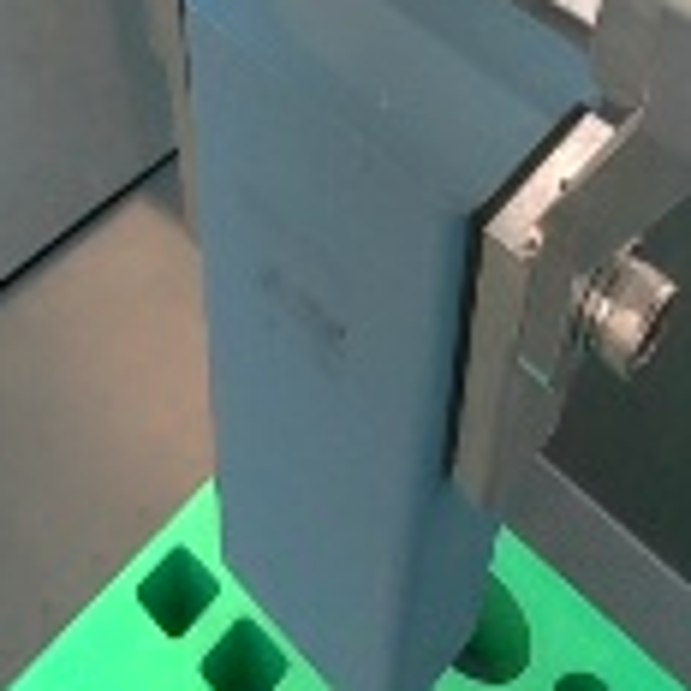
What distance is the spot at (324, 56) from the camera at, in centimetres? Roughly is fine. Depth: 13 centimetres.
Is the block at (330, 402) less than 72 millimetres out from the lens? No.
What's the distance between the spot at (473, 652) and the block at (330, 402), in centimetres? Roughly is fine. roughly 29 centimetres
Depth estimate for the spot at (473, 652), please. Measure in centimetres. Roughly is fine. 41 centimetres.
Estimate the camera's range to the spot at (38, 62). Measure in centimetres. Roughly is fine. The depth is 56 centimetres.
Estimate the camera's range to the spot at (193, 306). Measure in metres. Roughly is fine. The camera is 0.53 metres from the spot at (193, 306).
